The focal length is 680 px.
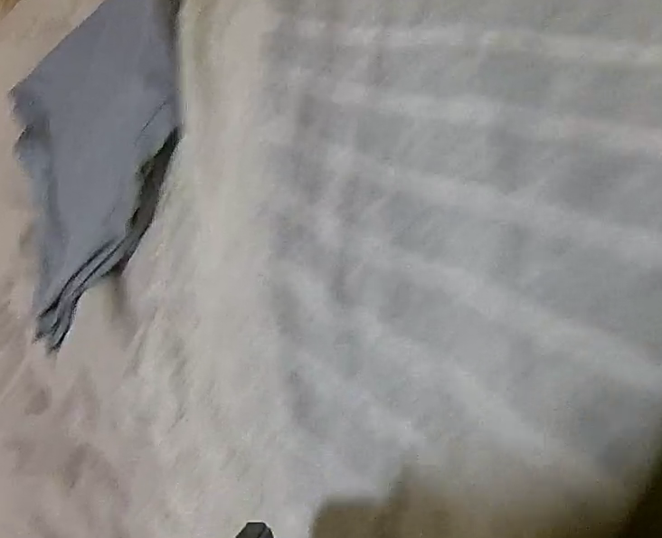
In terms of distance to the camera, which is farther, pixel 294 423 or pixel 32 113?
pixel 32 113

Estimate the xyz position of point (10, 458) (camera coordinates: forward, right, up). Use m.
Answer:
(0.348, -0.189, -0.102)

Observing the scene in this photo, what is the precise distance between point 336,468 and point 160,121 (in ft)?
0.711

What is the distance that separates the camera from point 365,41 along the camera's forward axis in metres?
0.169

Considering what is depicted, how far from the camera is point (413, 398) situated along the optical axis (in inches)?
5.29

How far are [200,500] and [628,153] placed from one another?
0.541 ft

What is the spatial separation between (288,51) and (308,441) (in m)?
0.115

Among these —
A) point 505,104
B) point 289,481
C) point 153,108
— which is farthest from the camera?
point 153,108

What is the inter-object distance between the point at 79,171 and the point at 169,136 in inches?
3.83

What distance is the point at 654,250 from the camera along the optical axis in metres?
0.095

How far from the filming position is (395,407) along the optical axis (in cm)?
13.9

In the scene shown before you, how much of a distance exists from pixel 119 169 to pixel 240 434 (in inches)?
7.71

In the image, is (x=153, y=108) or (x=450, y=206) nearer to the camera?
(x=450, y=206)

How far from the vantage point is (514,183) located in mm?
121

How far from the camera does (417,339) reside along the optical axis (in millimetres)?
137

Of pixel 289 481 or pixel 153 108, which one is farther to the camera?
pixel 153 108

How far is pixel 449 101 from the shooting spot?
139 mm

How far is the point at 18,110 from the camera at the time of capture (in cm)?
49.2

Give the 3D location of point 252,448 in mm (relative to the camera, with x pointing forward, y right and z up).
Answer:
(181, -22, -49)

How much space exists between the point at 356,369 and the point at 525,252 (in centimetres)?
5.1

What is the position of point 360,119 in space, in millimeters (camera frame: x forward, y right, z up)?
(164, 7, 37)

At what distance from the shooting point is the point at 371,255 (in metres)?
0.152

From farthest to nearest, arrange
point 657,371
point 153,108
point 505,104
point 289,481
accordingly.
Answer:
point 153,108
point 289,481
point 505,104
point 657,371
